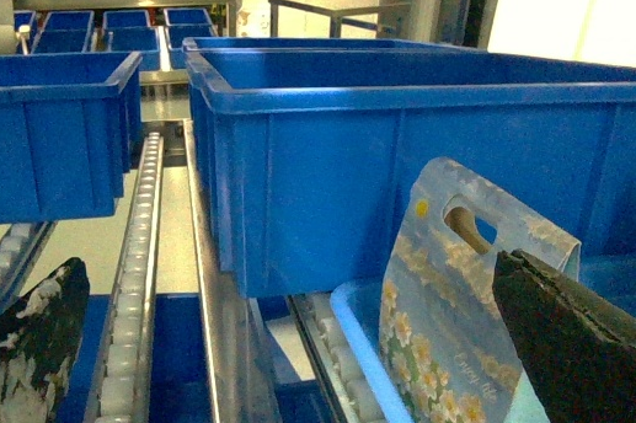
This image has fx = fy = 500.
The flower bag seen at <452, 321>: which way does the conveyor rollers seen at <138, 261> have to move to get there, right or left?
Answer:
right
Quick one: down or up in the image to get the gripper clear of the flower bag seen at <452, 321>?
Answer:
up
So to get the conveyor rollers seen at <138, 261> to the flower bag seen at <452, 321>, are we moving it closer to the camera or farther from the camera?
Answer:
closer
